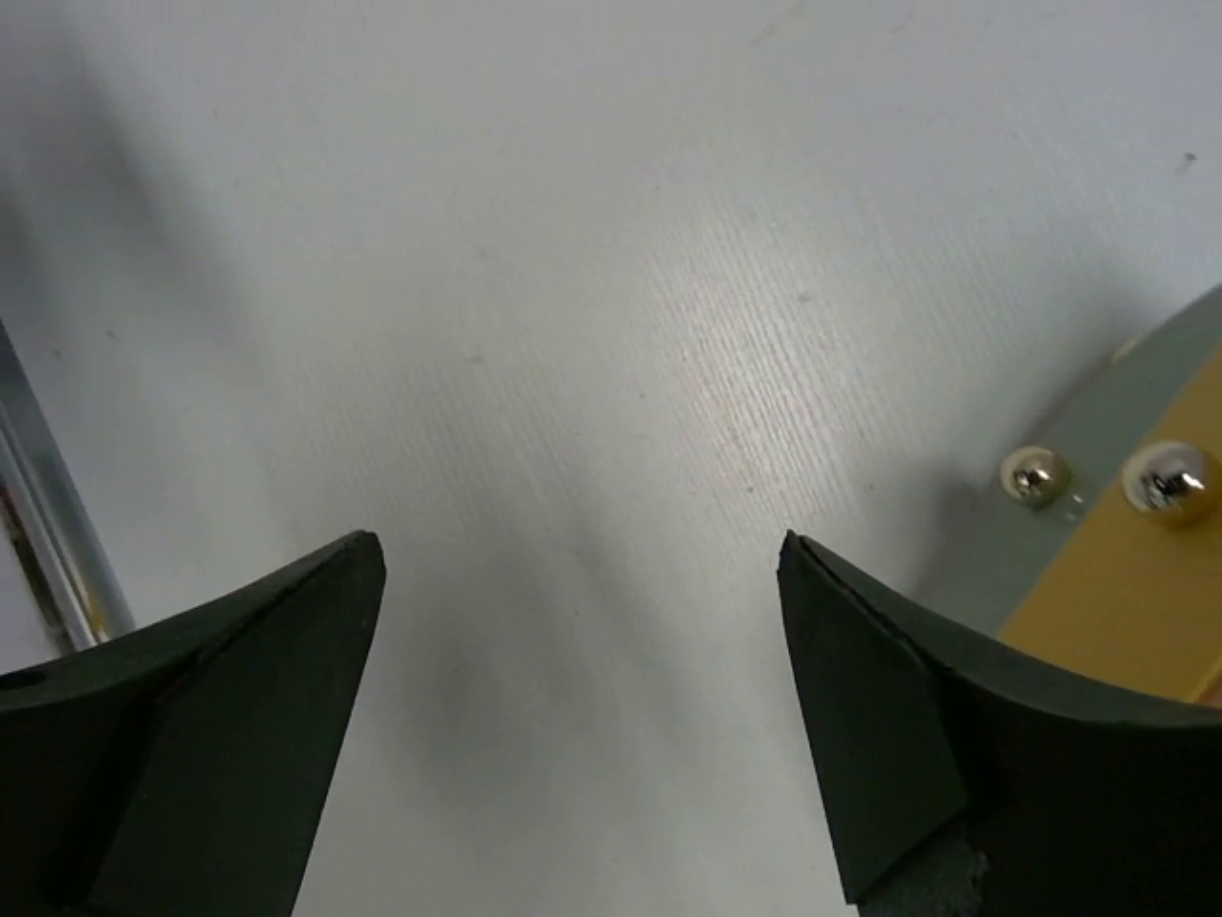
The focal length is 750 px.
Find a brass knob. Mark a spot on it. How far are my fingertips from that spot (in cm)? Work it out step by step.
Where the fingertips would meet: at (579, 553), depth ≈ 14.9 cm
Brass knob: at (1169, 478), depth ≈ 19.0 cm
Forward = object depth − fingertip depth = 19.0 − 14.9 = 4.1 cm
Right of the fingertips ≈ 15.0 cm
Down from the fingertips ≈ -1.4 cm
Total distance = √(forward² + right² + down²) = √(4.1² + 15.0² + (-1.4)²) = 15.6 cm
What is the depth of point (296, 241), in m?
0.349
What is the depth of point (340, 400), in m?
0.349
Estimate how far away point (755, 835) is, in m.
0.340
